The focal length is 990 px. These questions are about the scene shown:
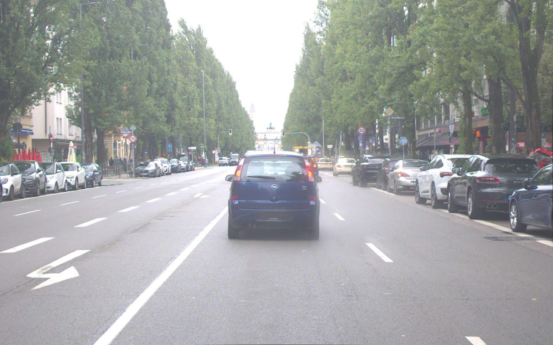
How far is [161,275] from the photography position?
12428mm

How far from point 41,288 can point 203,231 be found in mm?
8395

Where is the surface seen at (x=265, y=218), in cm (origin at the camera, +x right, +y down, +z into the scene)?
(-15, 83, 1675)

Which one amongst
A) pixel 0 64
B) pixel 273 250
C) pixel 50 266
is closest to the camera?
pixel 50 266

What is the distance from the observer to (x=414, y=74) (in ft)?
177

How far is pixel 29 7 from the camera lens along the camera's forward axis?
2247 inches

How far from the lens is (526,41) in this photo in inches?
1598

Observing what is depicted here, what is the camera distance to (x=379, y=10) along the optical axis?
7863 centimetres

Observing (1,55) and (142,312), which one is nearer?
(142,312)

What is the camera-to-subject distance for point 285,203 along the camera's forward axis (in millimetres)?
17032

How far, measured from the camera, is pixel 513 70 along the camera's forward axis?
3879 cm

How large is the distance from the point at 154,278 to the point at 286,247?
15.6 feet

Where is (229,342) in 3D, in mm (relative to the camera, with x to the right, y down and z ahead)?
(-362, 1391, 7946)

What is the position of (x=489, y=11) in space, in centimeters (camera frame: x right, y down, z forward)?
(728, -530, 3338)

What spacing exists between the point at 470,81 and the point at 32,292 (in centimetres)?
3879

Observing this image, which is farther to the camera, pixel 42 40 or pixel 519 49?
pixel 42 40

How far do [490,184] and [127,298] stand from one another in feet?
47.4

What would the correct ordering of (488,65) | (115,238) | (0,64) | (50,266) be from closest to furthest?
(50,266) < (115,238) < (488,65) < (0,64)

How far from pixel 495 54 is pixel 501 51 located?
102 centimetres

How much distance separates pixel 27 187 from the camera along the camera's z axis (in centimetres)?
4111

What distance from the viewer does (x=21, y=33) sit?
2243 inches

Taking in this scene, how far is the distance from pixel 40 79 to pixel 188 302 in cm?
4875

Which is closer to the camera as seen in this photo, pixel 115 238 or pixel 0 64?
pixel 115 238
